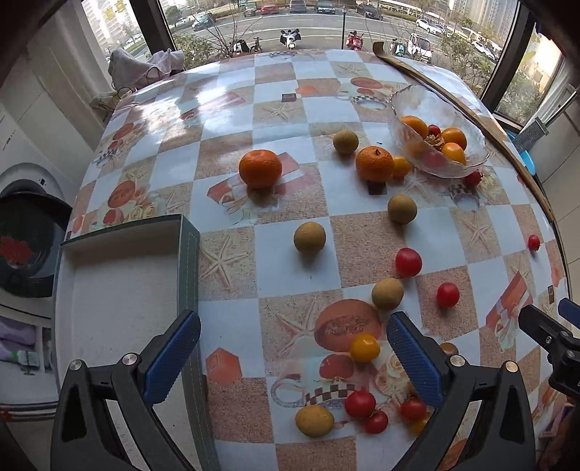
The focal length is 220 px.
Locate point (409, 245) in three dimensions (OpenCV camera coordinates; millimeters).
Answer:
(103, -2, 179)

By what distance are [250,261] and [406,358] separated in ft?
0.453

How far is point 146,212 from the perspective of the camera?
0.208m

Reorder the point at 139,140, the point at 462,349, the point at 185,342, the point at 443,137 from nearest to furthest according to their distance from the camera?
the point at 185,342 < the point at 462,349 < the point at 443,137 < the point at 139,140

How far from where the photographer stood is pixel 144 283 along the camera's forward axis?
0.177 metres

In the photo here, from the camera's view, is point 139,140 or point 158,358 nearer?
point 158,358

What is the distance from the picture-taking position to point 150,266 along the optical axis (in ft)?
0.599

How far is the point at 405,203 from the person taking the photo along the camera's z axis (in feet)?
0.554

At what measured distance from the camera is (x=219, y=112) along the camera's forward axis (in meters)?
0.256

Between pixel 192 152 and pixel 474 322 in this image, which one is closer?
pixel 474 322

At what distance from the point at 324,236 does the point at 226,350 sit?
0.392 ft

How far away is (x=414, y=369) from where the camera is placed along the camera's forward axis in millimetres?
73

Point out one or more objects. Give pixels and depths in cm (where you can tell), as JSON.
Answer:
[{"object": "open box lid", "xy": [119, 290], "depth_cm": 17.5}, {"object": "washing machine", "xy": [25, 232]}, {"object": "glass bowl", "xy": [436, 136]}]

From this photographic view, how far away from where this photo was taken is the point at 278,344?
0.159 metres

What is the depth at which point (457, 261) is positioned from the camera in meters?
0.171

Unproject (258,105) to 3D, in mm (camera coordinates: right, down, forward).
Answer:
(-46, -191, 255)

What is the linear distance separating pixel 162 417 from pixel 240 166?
0.795 feet

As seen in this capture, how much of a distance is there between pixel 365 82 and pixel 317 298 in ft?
1.088
